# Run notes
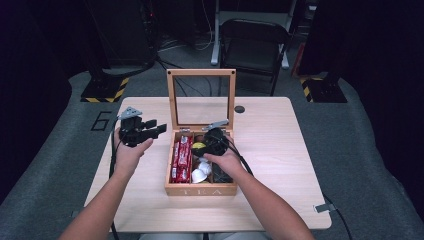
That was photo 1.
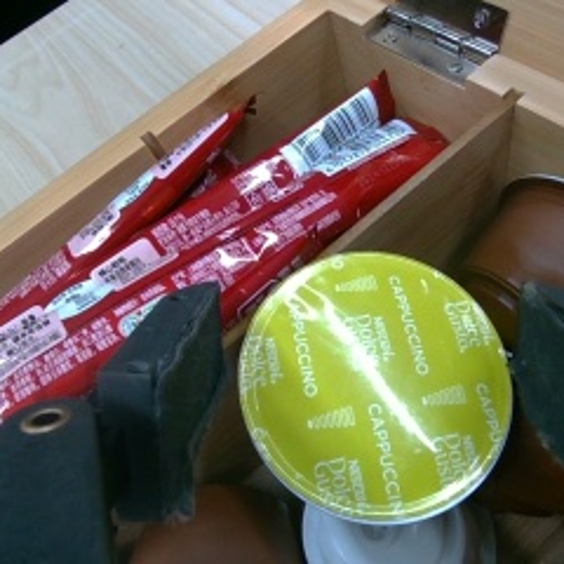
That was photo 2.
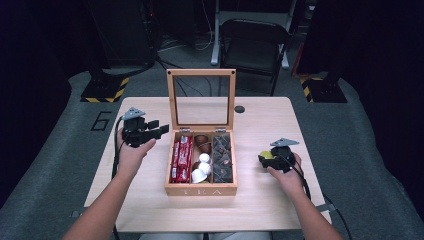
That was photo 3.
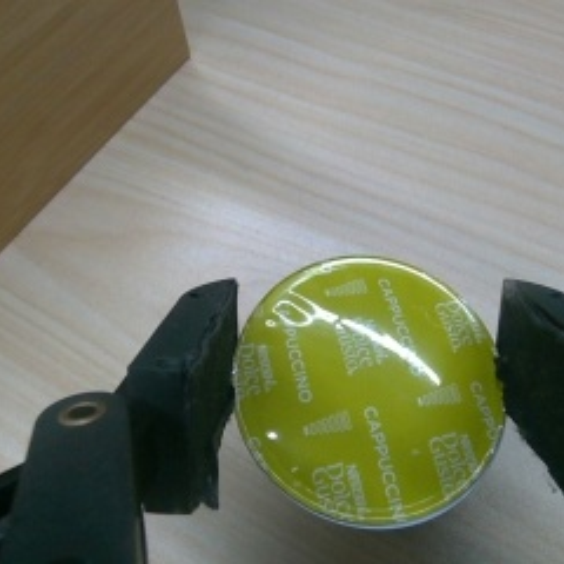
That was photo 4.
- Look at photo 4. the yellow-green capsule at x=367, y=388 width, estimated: 2 in
